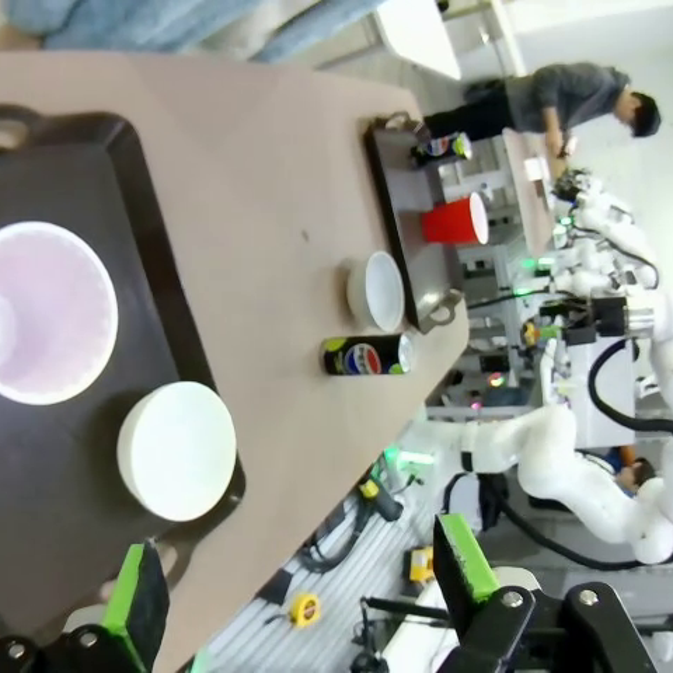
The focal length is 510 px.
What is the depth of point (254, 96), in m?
0.580
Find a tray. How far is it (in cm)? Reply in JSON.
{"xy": [28, 511], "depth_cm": 33.6}
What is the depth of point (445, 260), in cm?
104.6
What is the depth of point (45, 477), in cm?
35.1
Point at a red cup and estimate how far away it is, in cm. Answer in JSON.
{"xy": [459, 223], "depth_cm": 88.6}
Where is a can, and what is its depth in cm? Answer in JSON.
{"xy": [349, 356], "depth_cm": 62.0}
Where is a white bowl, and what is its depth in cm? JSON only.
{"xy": [178, 435], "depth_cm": 39.5}
